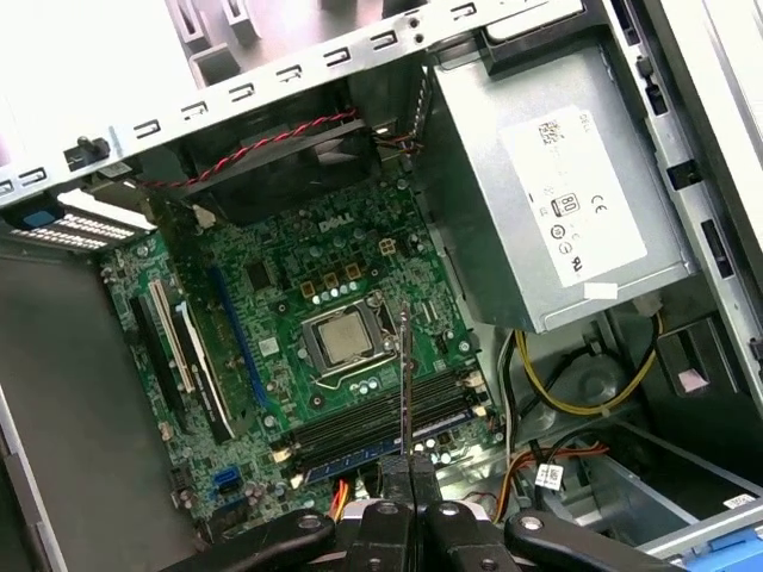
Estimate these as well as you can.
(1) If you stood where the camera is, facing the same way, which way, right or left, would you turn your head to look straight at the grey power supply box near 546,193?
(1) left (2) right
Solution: (2)
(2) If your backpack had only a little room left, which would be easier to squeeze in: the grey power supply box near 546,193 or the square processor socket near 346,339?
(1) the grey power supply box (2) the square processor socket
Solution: (2)
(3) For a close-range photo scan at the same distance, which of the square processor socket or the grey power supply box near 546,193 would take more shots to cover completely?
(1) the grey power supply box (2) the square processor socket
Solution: (1)
